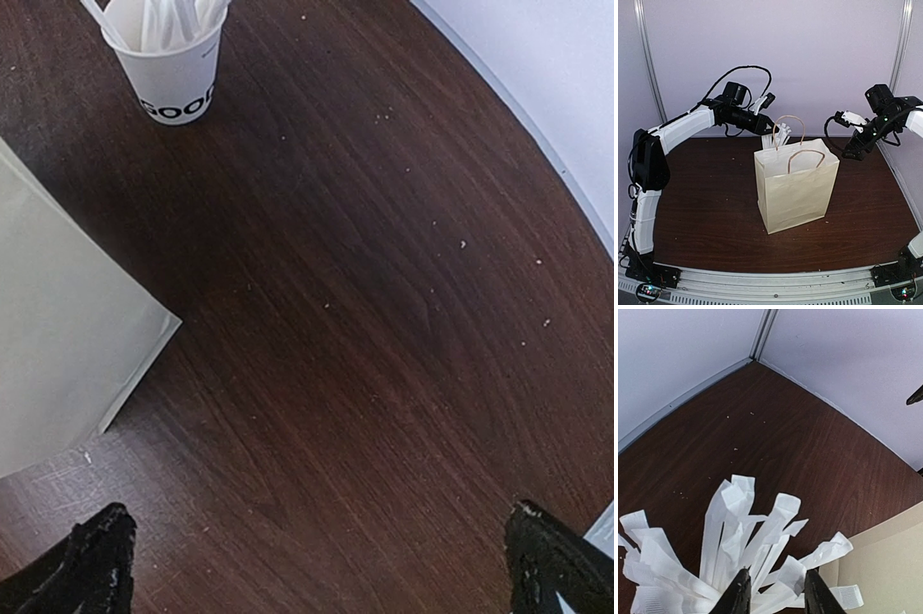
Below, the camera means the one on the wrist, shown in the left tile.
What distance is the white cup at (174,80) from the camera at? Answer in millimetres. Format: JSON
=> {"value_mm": 271}
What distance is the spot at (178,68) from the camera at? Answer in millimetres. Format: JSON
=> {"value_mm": 256}
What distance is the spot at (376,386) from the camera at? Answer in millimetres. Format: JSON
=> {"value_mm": 335}
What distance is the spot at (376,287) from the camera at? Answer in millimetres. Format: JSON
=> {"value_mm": 346}
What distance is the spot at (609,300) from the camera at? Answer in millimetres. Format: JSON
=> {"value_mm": 387}
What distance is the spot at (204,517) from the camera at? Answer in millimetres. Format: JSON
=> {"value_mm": 300}
